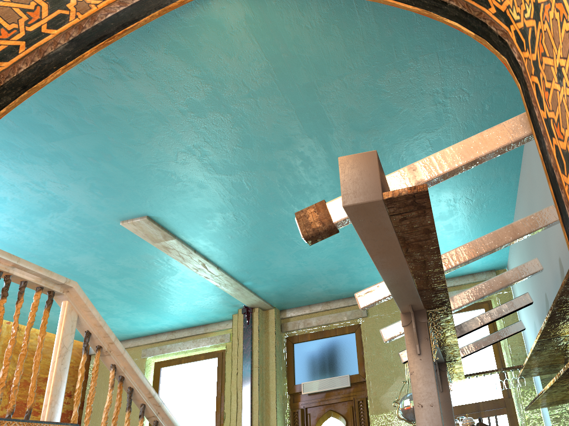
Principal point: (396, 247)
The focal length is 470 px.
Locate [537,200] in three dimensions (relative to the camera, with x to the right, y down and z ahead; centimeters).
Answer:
(154, -52, 528)

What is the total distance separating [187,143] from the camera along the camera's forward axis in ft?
15.1

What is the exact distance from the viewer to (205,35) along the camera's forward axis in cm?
355

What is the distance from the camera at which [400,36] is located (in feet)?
12.5

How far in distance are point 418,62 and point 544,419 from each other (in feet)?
20.3

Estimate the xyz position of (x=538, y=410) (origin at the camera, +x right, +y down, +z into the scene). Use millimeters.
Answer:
(2382, 2737, 7919)

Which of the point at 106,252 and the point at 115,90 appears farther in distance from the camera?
the point at 106,252

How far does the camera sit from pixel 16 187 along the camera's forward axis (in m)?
4.83

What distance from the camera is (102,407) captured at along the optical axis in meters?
9.21

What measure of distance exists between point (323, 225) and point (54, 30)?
220 centimetres

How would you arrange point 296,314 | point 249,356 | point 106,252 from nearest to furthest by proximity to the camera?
1. point 106,252
2. point 249,356
3. point 296,314

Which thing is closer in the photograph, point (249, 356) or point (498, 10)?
point (498, 10)

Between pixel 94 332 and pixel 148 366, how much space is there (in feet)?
19.8

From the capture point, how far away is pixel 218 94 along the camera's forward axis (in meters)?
4.09

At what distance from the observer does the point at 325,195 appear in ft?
19.0

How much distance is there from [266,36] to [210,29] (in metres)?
0.40

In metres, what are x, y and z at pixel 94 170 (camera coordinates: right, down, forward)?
(-3.07, -0.77, 4.76)

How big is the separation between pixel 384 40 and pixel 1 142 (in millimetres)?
3540

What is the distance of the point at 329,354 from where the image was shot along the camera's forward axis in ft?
29.7

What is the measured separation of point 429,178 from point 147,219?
177 inches

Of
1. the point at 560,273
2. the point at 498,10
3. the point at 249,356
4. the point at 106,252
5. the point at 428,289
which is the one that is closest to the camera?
the point at 498,10

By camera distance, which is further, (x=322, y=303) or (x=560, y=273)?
(x=322, y=303)

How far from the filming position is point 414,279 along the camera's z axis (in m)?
2.89
